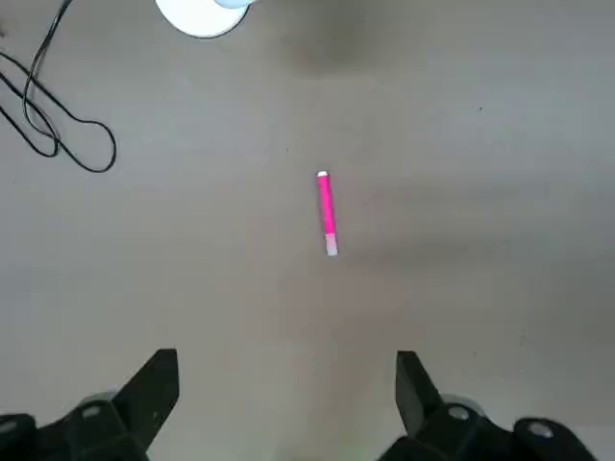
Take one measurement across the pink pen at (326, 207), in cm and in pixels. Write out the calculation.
Real size ≈ 13.6 cm
Edges: (322, 170), (332, 255)
Size in the image = √((332 − 322)² + (255 − 170)²) = 86 px
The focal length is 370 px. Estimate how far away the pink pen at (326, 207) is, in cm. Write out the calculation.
Depth = focal length × real size ÷ size in the image = 370 × 13.6 ÷ 86 = 58.5 cm
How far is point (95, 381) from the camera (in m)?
0.65
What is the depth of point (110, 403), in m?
0.10
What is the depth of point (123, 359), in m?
0.64
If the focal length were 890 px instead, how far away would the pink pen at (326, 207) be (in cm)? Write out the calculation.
Depth = focal length × real size ÷ size in the image = 890 × 13.6 ÷ 86 = 140.7 cm
